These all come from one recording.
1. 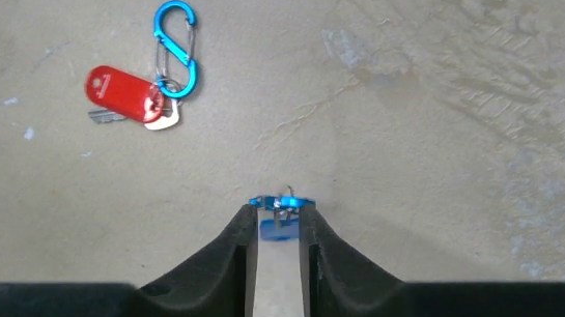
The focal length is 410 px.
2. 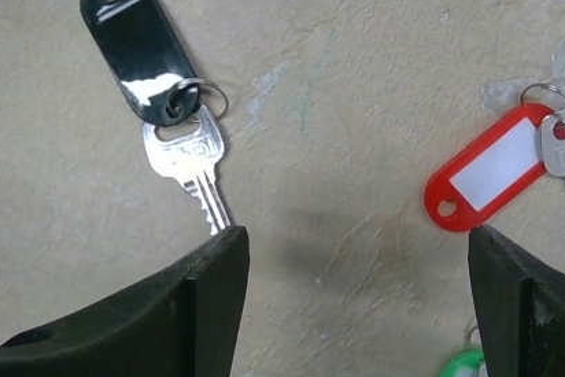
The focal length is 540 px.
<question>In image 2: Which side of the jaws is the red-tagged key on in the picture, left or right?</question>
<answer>right</answer>
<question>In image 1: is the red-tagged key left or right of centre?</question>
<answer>left</answer>
